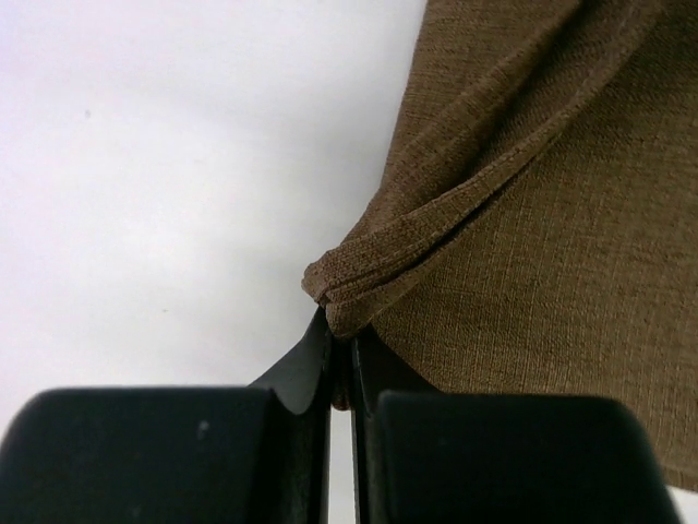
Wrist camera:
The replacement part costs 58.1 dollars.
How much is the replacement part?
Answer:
The replacement part costs 58.1 dollars.
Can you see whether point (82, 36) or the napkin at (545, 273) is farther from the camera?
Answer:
point (82, 36)
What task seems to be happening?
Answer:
The gripper seems to be handling a cloth by its corner, perhaps to fold or move it.
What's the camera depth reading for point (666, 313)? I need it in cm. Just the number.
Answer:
14.3
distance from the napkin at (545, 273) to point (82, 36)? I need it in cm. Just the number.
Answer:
22.5
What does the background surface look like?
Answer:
A plain white surface
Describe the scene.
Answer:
A dark two-fingered gripper is pinching the corner of a piece of brown woven fabric. The fabric is folded and creased near the grip and extends to the right side of the view. Behind it is a plain white surface with a few tiny specks.
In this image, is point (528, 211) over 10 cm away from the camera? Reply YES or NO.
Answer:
YES
